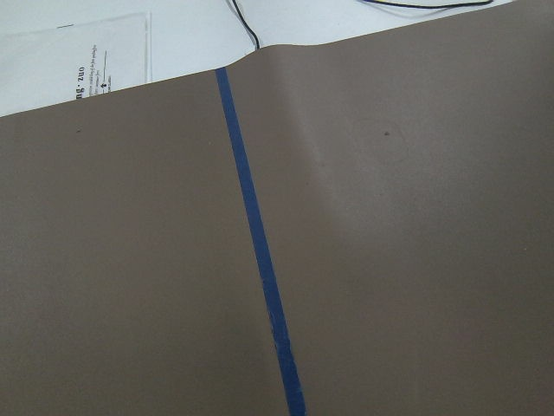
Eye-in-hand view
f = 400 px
Q: Estimate the camera's range to the surface at <526, 87>.
A: 0.342m
Q: When you look at this picture and think about how far things are from the camera, which would you say is nearer, the surface at <86, 338> or the surface at <379, 134>?
A: the surface at <86, 338>
Q: Is the surface at <295, 160> or the surface at <271, 394> the nearer one?
A: the surface at <271, 394>
Q: Estimate the camera's range to the surface at <309, 218>.
A: 0.300m
Q: How far would I have to move to get from the surface at <309, 218> to the surface at <271, 394> in a straight line?
A: 0.122m
Q: Checking: how far is the surface at <526, 87> from the surface at <86, 338>?
A: 0.398m
Q: please estimate depth for the surface at <42, 163>
A: 0.344m
